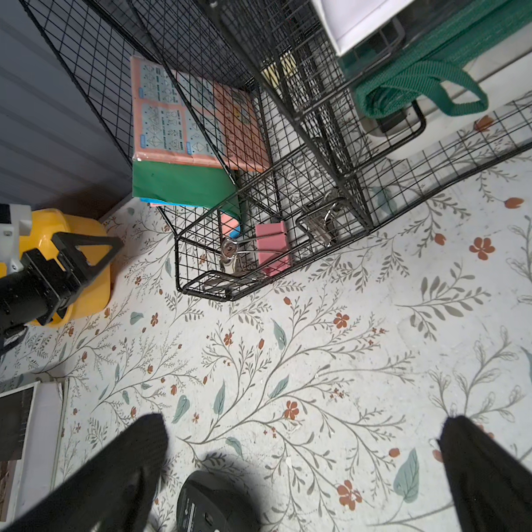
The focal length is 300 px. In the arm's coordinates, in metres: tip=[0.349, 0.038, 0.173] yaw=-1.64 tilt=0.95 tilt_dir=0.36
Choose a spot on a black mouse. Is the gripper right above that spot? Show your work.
Black mouse: at (216, 502)
Where the gripper would land: (415, 405)
Gap right in the image: about -0.170 m
Gap up in the image: about -0.077 m
Image right, in the arm's axes = (cos(yaw), sin(yaw)) = (cos(-1.64), sin(-1.64)) = (-0.069, -0.998)
Image up, in the arm's axes = (-sin(yaw), cos(yaw)) = (0.998, -0.069)
Move = gap right * image right + gap up * image up = -0.170 * (-0.069, -0.998) + (-0.077) * (0.998, -0.069) = (-0.065, 0.175) m
Goal = tip + move = (0.349, 0.038) + (-0.065, 0.175) = (0.284, 0.213) m
Length of the move = sqrt((-0.065)^2 + 0.175^2) = 0.187 m
Lined up (within 0.02 m)? 0.187 >= 0.02, so no
